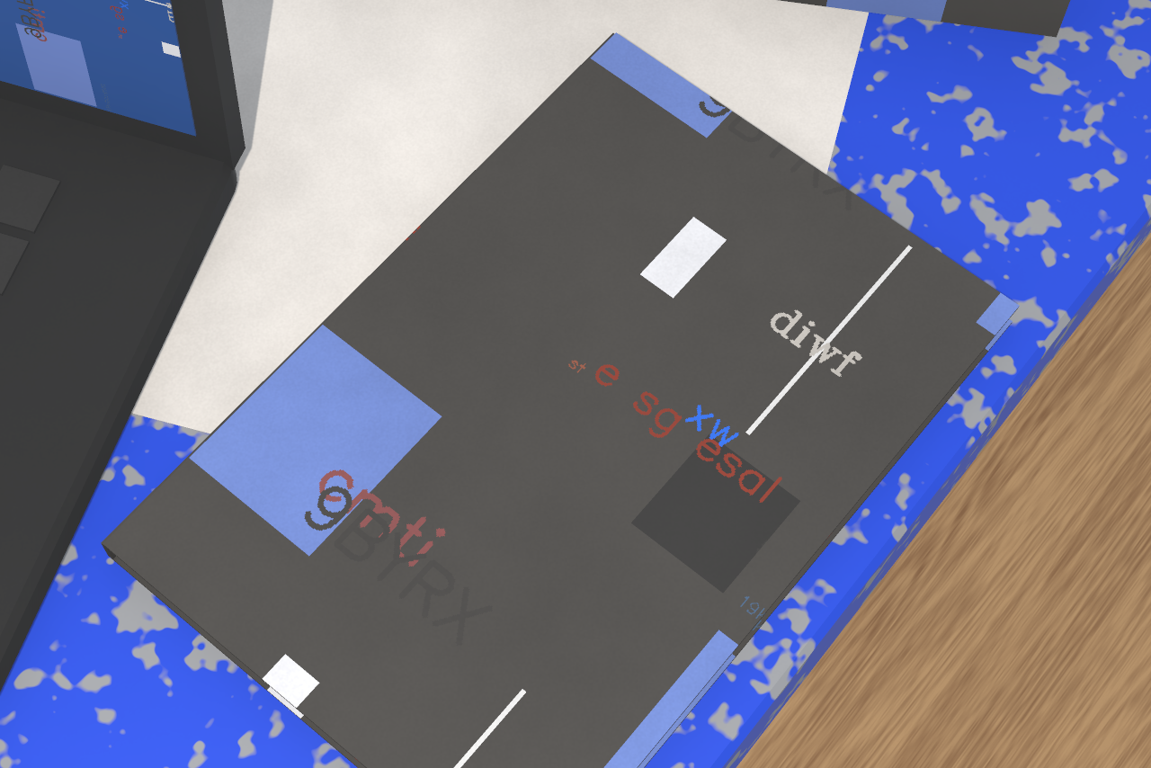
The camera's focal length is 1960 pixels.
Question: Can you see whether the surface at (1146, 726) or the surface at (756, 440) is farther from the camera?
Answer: surface at (1146, 726)

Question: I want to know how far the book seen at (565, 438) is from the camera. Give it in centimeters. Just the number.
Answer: 48.0

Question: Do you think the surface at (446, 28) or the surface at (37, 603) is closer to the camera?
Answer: surface at (37, 603)

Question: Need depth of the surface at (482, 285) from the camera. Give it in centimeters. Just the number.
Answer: 49.9

